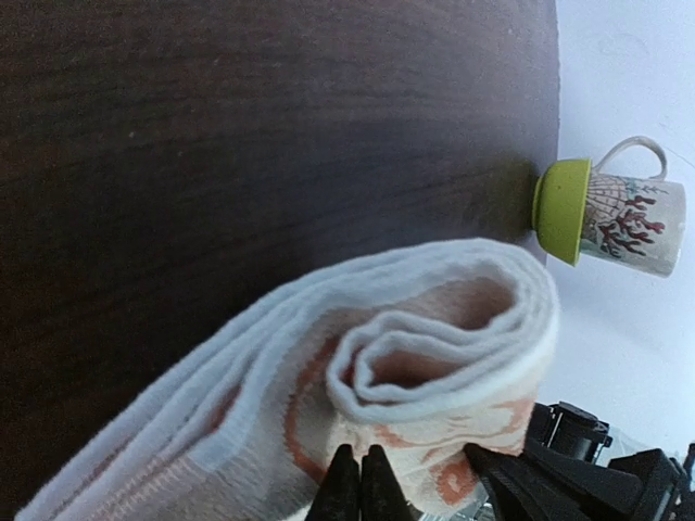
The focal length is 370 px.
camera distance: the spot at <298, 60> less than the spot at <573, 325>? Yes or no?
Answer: Yes
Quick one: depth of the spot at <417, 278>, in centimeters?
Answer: Roughly 8.7 cm from the viewpoint.
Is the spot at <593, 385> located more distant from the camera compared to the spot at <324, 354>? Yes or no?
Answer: Yes
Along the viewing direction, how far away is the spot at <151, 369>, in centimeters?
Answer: The camera is 6.7 cm from the spot at <151, 369>.
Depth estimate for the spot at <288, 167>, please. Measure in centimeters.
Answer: I'd say 8.6 cm.
